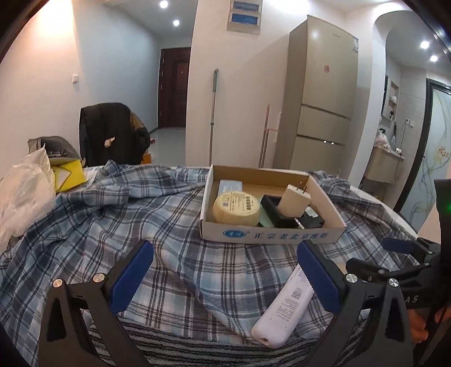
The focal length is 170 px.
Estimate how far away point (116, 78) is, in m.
1.81
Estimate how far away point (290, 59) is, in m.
1.21
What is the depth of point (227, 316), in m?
0.15
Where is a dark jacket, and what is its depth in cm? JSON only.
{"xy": [113, 132], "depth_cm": 113.5}
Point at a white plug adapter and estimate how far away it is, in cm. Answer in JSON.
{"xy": [293, 201], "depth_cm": 27.5}
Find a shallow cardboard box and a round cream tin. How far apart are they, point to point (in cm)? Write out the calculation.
Shallow cardboard box: pixel (271, 237), depth ≈ 24.1 cm
Round cream tin: pixel (236, 207), depth ≈ 24.6 cm
Offset in the image plane ≈ 6.8 cm
Depth offset = 24.6 − 24.1 = 0.5 cm
Distance = √(offset in the image plane² + depth offset²) = √(6.8² + 0.5²) = 6.8 cm
